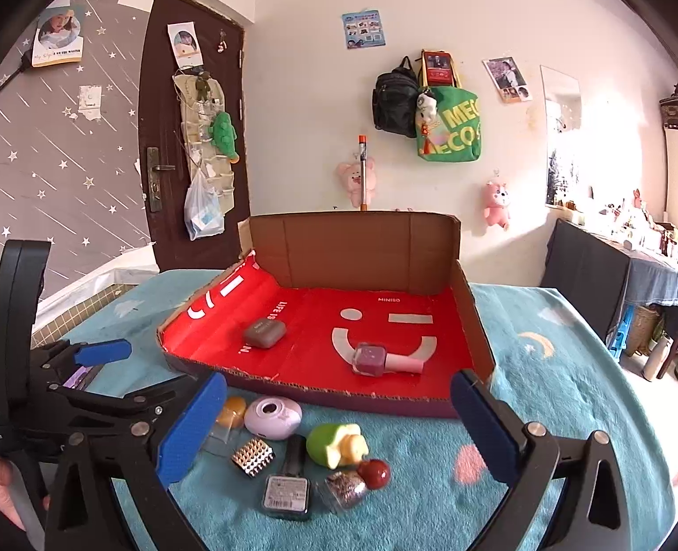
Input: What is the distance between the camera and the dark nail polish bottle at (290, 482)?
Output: ~15.3cm
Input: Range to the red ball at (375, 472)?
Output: ~15.8cm
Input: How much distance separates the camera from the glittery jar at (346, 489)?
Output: ~14.4cm
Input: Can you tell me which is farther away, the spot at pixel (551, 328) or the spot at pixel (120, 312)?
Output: the spot at pixel (120, 312)
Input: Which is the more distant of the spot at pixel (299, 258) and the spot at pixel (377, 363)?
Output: the spot at pixel (299, 258)
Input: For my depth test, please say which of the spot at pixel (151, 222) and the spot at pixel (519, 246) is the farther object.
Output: the spot at pixel (519, 246)
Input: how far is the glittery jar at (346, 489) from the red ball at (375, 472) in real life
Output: ~2.6cm
